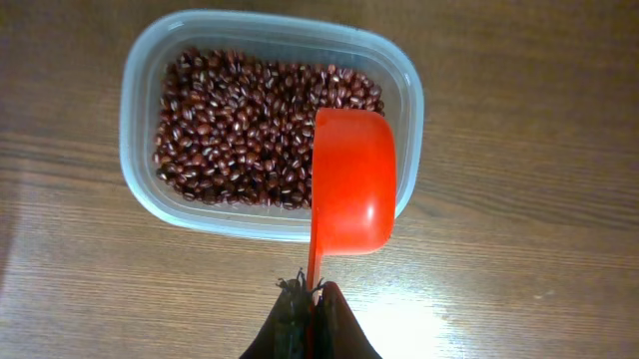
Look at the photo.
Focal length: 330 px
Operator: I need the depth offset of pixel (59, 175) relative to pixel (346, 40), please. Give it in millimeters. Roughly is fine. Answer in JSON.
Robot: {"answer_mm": 63}
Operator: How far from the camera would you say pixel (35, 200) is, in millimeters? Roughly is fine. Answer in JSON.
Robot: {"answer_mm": 238}
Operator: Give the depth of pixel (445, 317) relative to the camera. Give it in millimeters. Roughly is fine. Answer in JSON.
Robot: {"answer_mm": 268}
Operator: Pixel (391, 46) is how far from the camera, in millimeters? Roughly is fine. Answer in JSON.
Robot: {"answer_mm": 174}
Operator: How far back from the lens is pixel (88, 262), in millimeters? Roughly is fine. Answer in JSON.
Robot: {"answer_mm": 244}
